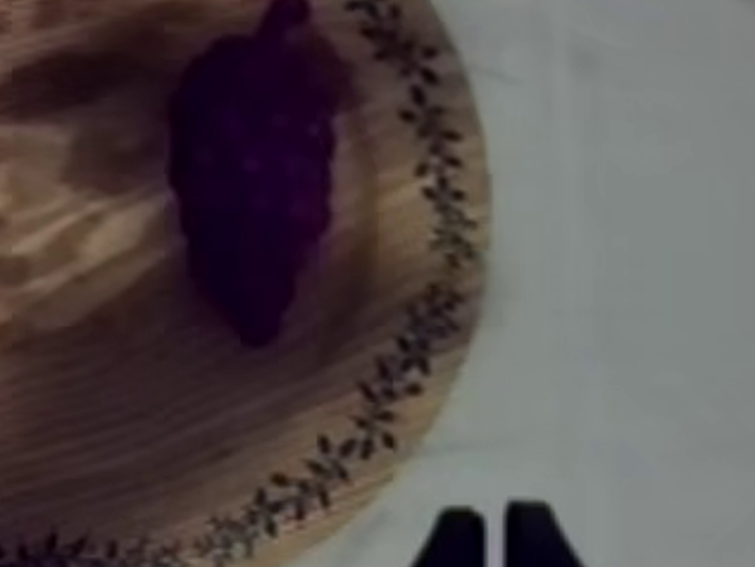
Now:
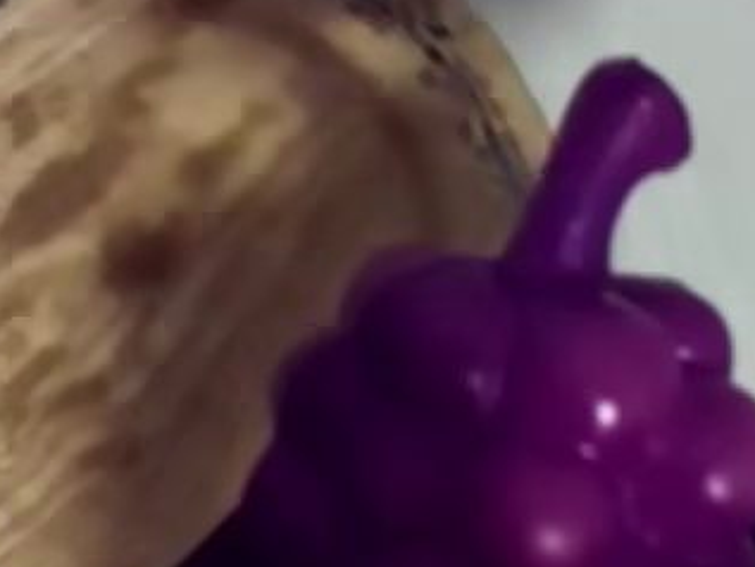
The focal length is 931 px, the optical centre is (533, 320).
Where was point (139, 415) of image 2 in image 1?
[45, 309]
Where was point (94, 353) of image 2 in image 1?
[27, 237]
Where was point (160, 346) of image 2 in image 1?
[89, 254]
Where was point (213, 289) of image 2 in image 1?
[155, 223]
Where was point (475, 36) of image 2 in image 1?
[459, 97]
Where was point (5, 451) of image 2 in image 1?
out of view
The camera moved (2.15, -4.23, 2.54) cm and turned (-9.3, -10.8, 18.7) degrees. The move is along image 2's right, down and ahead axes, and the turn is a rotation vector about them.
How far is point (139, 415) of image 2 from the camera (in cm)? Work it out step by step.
Match in image 1: (45, 309)
Lens distortion: too large to triangulate
Depth ≈ 31.6 cm
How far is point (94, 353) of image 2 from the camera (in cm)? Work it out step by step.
Match in image 1: (27, 237)
Lens distortion: too large to triangulate
Depth ≈ 31.1 cm
